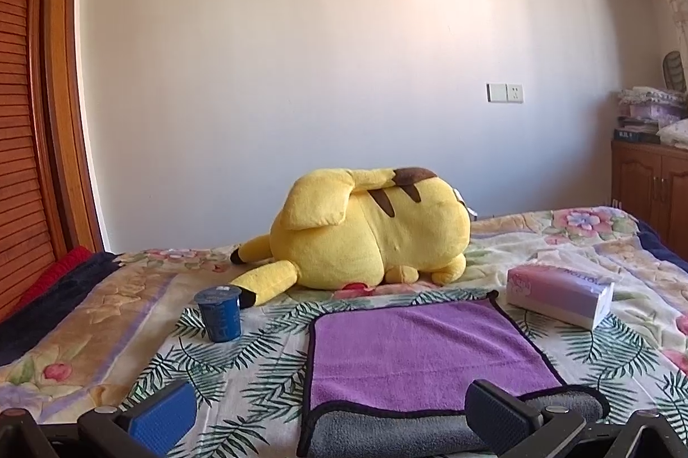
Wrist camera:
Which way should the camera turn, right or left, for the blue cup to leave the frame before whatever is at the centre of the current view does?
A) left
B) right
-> B) right
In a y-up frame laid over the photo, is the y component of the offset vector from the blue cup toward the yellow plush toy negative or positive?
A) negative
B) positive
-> B) positive
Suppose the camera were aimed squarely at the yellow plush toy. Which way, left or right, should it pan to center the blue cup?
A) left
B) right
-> A) left
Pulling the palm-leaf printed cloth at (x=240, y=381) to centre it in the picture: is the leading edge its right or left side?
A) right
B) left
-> A) right
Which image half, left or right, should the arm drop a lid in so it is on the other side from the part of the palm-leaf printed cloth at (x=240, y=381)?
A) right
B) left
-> A) right
